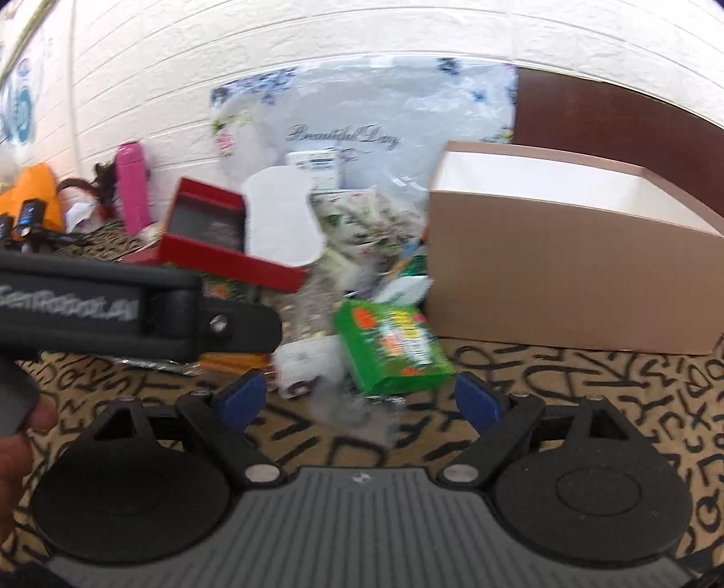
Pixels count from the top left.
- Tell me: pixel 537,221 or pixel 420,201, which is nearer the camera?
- Pixel 537,221
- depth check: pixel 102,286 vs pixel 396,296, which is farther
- Pixel 396,296
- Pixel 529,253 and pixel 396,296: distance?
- 99 millimeters
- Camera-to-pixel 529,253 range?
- 206 millimeters
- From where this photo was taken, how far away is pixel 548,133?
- 373 millimeters
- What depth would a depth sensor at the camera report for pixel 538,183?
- 405 millimeters
